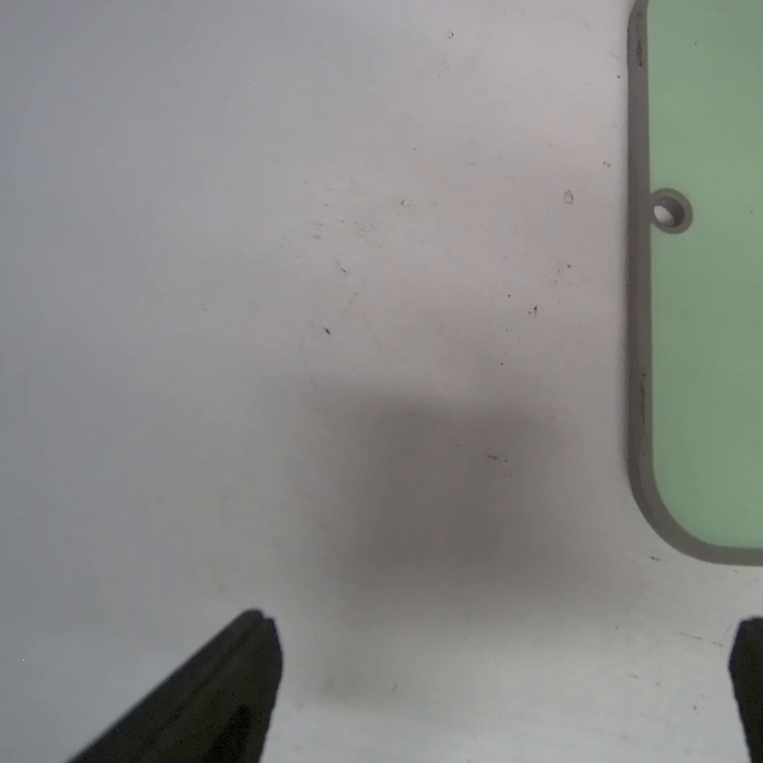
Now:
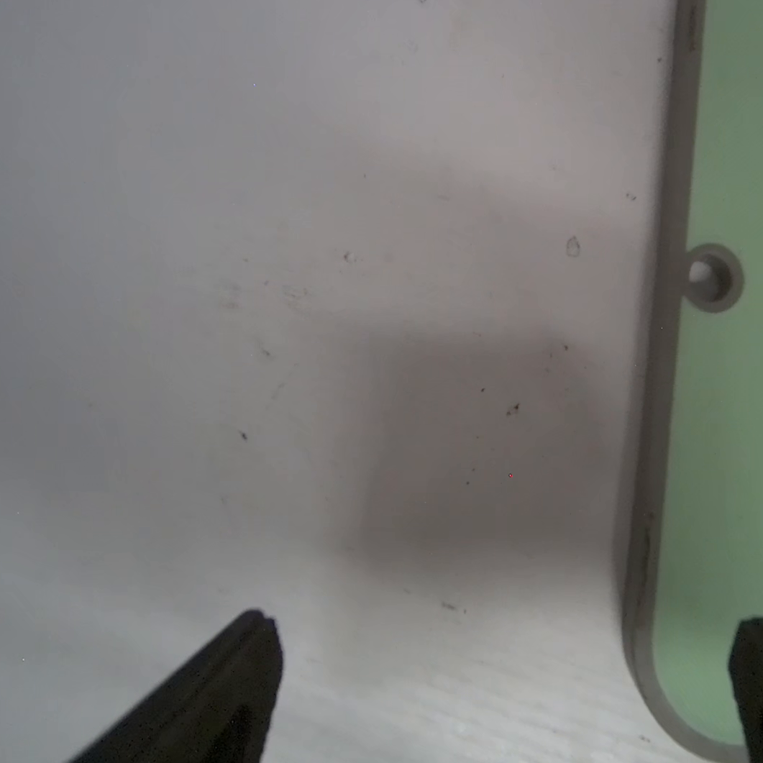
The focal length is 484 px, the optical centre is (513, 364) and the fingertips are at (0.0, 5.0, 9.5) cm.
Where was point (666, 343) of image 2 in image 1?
[641, 260]
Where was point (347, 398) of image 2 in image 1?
[406, 303]
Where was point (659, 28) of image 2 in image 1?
[617, 57]
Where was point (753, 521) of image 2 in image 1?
[719, 378]
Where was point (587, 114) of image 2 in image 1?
[571, 110]
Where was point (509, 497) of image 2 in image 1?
[534, 373]
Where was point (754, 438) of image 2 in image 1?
[713, 320]
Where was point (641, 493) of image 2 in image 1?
[634, 363]
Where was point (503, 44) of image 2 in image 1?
[508, 66]
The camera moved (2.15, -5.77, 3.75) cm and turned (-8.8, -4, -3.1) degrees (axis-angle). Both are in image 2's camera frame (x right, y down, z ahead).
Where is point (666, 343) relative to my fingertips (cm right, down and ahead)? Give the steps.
Same point in image 1: (641, 260)
Lens distortion: small
Corrected for the turn = (641, 260) rotated by (8.8, 4, 3.1) degrees = (693, 184)
Shift in y = 184 - 343 = -159 px
Pixels from centre = 184 - 364 = -180 px
Depth = (focal length * move down - pixels from centre * move ahead) / shift = (484 * (-5.77) - (-180) * 3.75) / (-159) = (-2792.68 - (-675)) / (-159) = -2117.68 / (-159) = 13.3 cm
Right of the camera = (x - centre x) * depth / focal length = (666 - 513) * 13.3 / 484 = 4.2 cm
Down from the camera = (y - centre y) * depth / focal length = (343 - 364) * 13.3 / 484 = -0.6 cm
Offset = (right, down, depth) - fingertips = (4.2, -0.6, 13.3) - (0.0, 5.0, 9.5) = (4.2, -5.6, 3.8) cm
Between the fingers? no
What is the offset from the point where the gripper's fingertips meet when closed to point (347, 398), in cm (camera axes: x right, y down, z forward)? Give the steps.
Same point in image 1: (406, 303)
Lens distortion: small
Corrected for the turn = (406, 303) rotated by (8.8, 4, 3.1) degrees = (444, 222)
Shift in y = 222 - 398 = -176 px
Pixels from centre = 222 - 364 = -142 px
Depth = (focal length * move down - pixels from centre * move ahead) / shift = (484 * (-5.77) - (-142) * 3.75) / (-176) = (-2792.68 - (-532.5)) / (-176) = -2260.18 / (-176) = 12.8 cm
Right of the camera = (x - centre x) * depth / focal length = (347 - 513) * 12.8 / 484 = -4.4 cm
Down from the camera = (y - centre y) * depth / focal length = (398 - 364) * 12.8 / 484 = 0.9 cm
Offset = (right, down, depth) - fingertips = (-4.4, 0.9, 12.8) - (0.0, 5.0, 9.5) = (-4.4, -4.1, 3.3) cm
Between the fingers? no
